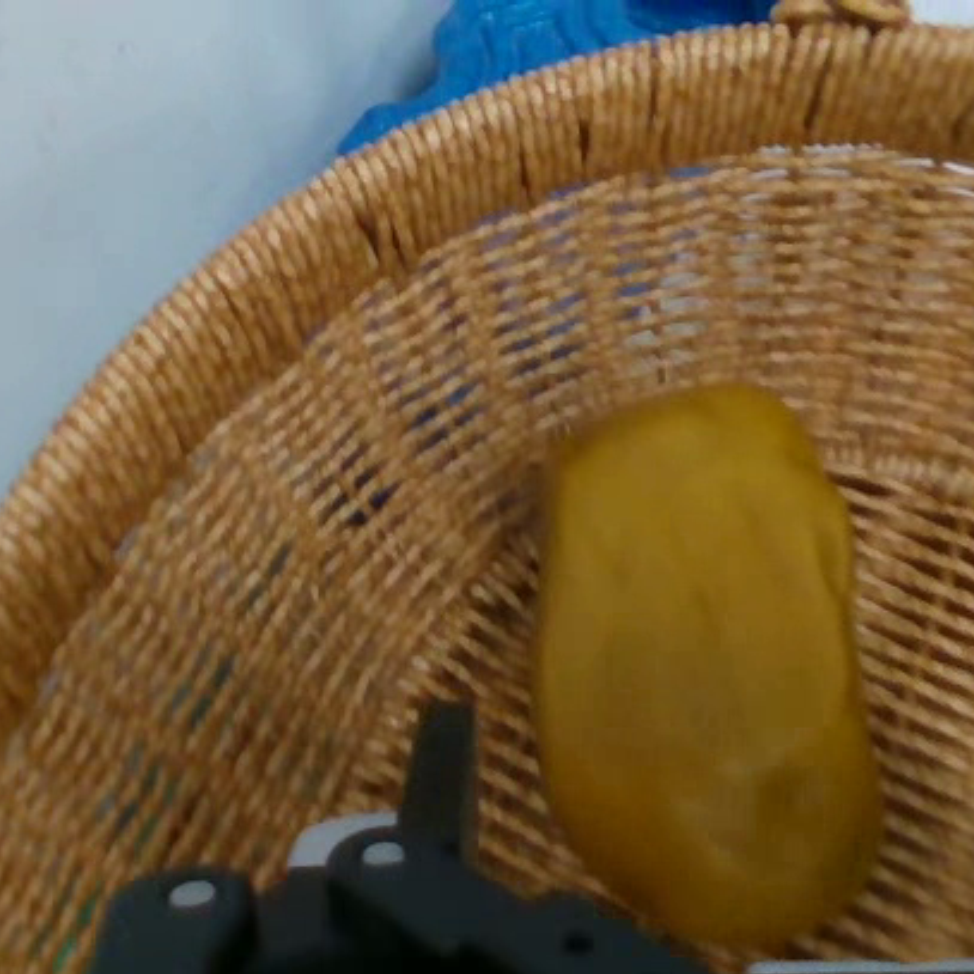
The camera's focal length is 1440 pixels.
Q1. Give me the width of the brownish-yellow potato-like vegetable seen at (704, 659), please.
A1. 1.9 inches.

Q2. Along the viewing direction, how far away is the brownish-yellow potato-like vegetable seen at (704, 659)?
A2. 8.5 inches.

Q3. Please, the length of the brownish-yellow potato-like vegetable seen at (704, 659)?
A3. 3.5 inches.

